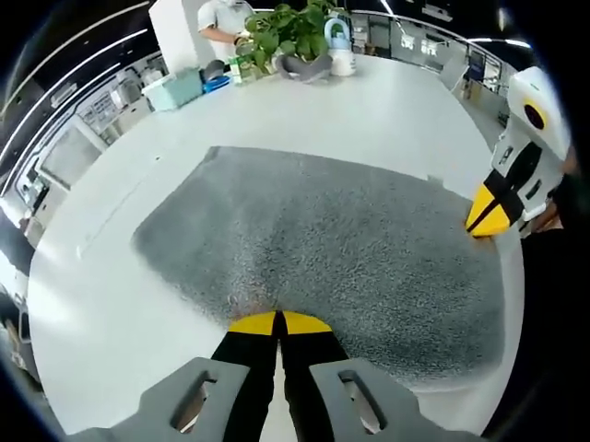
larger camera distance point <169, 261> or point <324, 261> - Point <169, 261>
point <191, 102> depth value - 0.515 metres
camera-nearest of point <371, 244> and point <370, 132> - Point <371, 244>
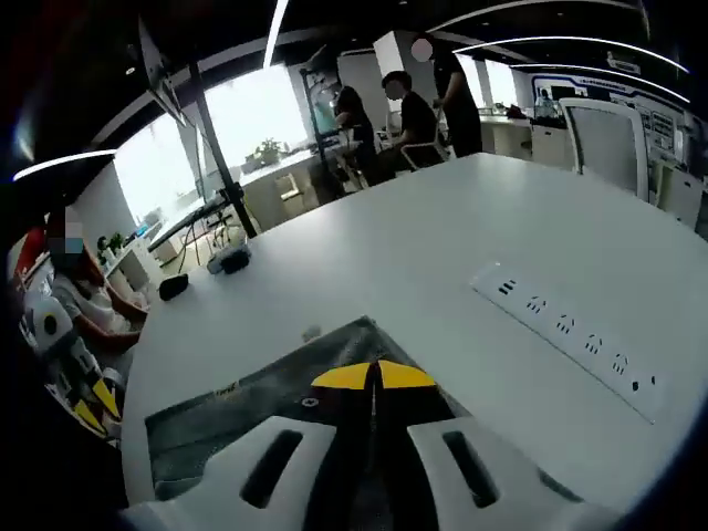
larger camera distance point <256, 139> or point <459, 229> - Point <256, 139>
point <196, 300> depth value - 0.364 metres
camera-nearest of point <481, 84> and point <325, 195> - Point <325, 195>
